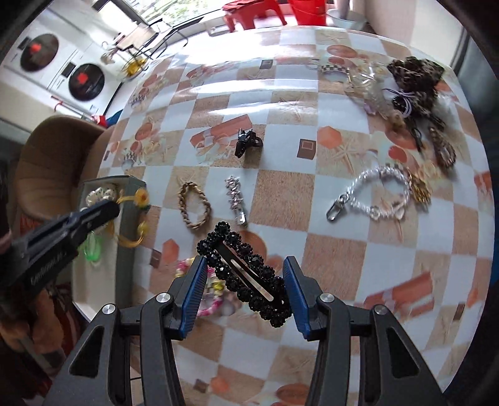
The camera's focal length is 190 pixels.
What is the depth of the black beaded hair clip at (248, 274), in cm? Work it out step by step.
Real span: about 2.8 cm
Edges: (232, 291), (263, 261)
Span in the image = sqrt((263 - 232)^2 + (291 - 261)^2) = 43 px
Distance from the camera = focal length * real span / span in the image = 190 * 2.8 / 43 = 12.4 cm
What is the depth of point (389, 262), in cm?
15.4
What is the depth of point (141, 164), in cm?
29.6
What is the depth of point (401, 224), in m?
0.15
